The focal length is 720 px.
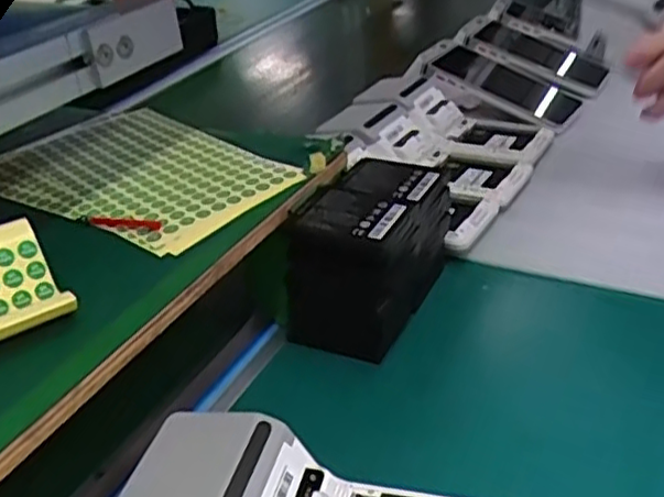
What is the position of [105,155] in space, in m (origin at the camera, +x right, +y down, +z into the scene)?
(-0.176, -0.072, 0.565)

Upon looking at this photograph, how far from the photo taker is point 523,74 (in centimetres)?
87.4

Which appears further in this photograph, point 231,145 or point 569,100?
point 569,100

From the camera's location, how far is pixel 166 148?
0.569 m

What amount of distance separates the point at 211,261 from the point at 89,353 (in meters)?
0.092

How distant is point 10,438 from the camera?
32.5 centimetres

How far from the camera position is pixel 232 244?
448 mm

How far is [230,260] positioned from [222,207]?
0.048 metres

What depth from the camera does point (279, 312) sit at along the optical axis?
0.536 meters

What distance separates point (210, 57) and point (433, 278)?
29.70 inches

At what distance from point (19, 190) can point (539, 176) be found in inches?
18.47

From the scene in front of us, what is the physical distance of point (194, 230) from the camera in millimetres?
452

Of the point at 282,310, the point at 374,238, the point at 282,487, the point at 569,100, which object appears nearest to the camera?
the point at 282,487

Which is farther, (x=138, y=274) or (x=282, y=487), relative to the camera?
(x=138, y=274)

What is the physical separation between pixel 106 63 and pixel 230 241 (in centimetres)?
15.6

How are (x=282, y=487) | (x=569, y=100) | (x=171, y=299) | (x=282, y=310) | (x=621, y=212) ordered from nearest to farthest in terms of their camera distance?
(x=282, y=487)
(x=171, y=299)
(x=282, y=310)
(x=621, y=212)
(x=569, y=100)

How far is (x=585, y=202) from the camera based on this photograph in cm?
66.0

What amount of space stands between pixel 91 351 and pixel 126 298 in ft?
0.138

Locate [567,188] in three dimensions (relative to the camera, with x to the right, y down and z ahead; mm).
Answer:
(225, -57, 683)

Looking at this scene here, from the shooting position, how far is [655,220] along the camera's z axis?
2.040ft

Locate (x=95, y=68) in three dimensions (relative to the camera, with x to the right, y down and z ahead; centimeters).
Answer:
(-15.8, -12.0, 48.7)

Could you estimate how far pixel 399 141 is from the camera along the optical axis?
2.325 ft
